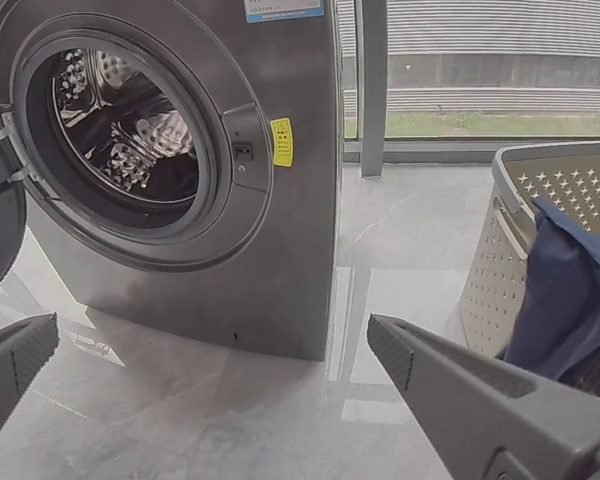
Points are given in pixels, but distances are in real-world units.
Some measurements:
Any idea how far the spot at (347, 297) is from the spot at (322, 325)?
They're about 9.0 inches apart.
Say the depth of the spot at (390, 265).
The camera is 33.1 inches from the spot at (390, 265).
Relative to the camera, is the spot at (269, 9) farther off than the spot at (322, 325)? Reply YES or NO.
NO
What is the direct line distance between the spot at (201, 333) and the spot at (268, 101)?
It comes to 20.1 inches.
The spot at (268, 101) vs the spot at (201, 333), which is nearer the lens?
the spot at (268, 101)
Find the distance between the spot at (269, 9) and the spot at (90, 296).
approx 27.6 inches
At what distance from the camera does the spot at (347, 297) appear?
Roughly 30.5 inches.
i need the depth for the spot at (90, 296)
Maybe 26.2 inches.
